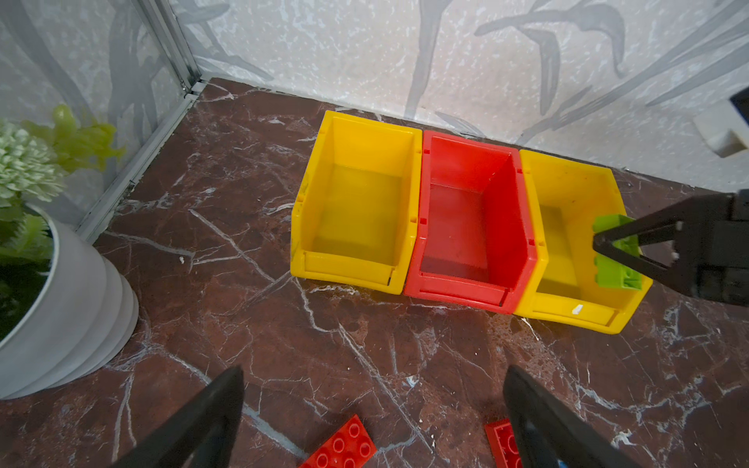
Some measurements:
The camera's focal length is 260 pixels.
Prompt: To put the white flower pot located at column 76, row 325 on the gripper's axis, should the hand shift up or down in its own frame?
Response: down

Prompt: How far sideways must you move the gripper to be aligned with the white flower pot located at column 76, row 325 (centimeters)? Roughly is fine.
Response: left by 21 centimeters

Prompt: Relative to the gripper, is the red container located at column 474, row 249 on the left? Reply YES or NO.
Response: NO

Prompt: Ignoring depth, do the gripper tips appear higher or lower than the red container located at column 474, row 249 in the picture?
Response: lower

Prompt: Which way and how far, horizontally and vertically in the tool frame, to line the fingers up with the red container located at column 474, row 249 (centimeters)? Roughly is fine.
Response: right by 14 centimeters, then down by 8 centimeters

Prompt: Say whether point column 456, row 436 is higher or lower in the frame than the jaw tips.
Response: lower

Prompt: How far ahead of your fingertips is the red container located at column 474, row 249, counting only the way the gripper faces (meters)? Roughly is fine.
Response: 0.23 meters

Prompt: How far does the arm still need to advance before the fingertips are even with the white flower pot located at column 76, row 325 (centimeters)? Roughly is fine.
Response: 8 centimeters

